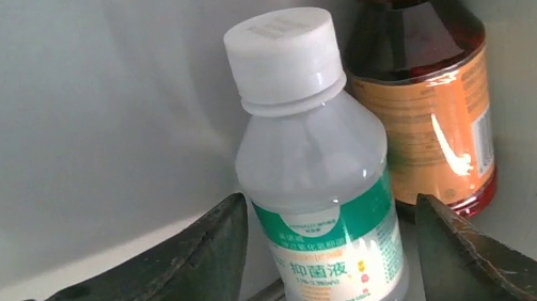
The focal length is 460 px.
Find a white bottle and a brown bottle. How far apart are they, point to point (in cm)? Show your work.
White bottle: at (313, 146), depth ≈ 12.1 cm
Brown bottle: at (414, 56), depth ≈ 13.0 cm
Offset in the image plane ≈ 3.8 cm
Depth offset = 13.0 - 12.1 = 0.9 cm
Total distance = √(offset in the image plane² + depth offset²) = √(3.8² + 0.9²) = 3.9 cm
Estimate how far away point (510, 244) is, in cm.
16.9
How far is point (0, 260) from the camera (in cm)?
12.2
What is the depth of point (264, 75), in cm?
11.4
